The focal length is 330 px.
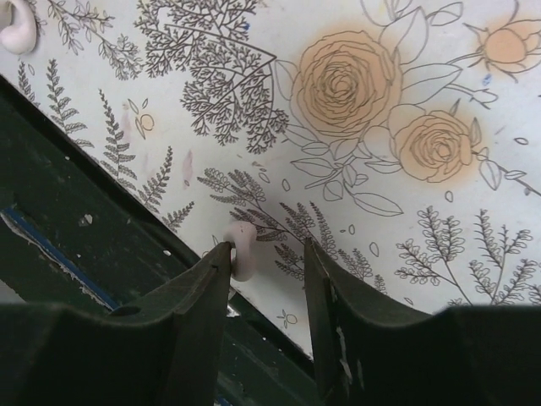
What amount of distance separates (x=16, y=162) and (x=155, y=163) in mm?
98

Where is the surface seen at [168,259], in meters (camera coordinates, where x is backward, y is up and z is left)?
(-0.185, -0.029, 0.057)

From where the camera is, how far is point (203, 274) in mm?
103

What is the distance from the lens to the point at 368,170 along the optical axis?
0.13 meters

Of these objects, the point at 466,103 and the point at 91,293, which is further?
the point at 91,293

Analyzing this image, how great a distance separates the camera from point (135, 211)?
0.18m

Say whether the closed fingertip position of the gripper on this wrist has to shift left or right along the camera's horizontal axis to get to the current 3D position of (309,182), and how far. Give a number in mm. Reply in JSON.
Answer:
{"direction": "right", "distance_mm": 18}

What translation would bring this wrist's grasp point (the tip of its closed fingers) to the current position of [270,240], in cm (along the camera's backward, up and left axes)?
(-0.9, 0.3, -0.1)

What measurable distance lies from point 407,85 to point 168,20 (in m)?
0.10

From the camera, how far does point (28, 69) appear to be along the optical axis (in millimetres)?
164

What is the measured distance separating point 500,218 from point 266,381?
149 mm

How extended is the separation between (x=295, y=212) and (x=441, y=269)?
0.07m

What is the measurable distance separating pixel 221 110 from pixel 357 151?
0.06 metres

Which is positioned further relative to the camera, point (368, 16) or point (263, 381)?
point (263, 381)

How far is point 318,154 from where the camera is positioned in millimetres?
138

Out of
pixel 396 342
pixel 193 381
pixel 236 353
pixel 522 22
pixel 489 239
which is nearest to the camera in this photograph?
pixel 396 342

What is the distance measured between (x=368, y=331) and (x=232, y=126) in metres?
0.11

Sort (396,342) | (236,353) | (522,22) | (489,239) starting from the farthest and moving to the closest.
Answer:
(236,353) > (489,239) > (522,22) > (396,342)

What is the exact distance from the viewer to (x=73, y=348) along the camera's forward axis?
3.7 cm

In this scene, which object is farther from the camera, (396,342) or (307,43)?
(307,43)

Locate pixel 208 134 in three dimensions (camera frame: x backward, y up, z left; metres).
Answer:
(-0.149, 0.033, 0.028)

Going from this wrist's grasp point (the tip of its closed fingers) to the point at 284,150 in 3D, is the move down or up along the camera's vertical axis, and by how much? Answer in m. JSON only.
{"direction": "up", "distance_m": 0.043}

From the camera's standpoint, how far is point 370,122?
128mm

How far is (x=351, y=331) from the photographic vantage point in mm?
62

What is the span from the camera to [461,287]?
140mm

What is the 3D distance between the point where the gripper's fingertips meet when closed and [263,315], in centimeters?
4.9

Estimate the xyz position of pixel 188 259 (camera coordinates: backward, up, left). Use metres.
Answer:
(-0.181, -0.029, 0.045)
